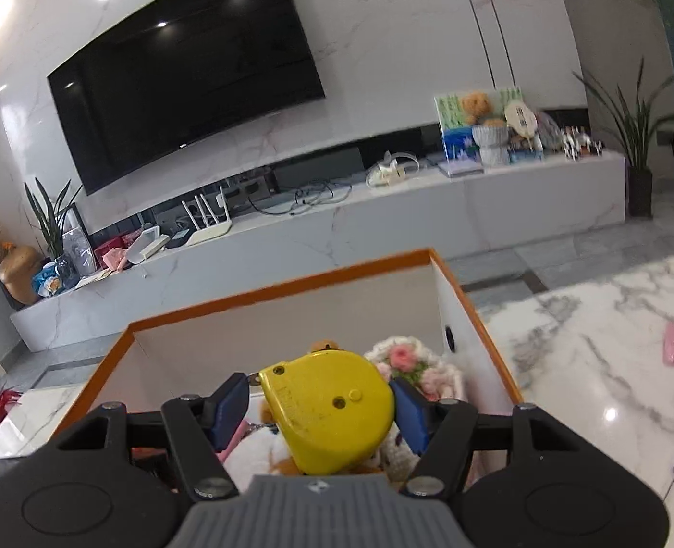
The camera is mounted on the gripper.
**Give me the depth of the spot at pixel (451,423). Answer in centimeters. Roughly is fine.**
It's 8 cm away.

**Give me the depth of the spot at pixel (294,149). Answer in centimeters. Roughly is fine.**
It's 142 cm away.

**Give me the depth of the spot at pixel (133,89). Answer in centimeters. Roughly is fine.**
It's 119 cm away.

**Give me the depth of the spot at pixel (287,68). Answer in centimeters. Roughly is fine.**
It's 118 cm away.

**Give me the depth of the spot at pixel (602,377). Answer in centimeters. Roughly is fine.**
It's 24 cm away.

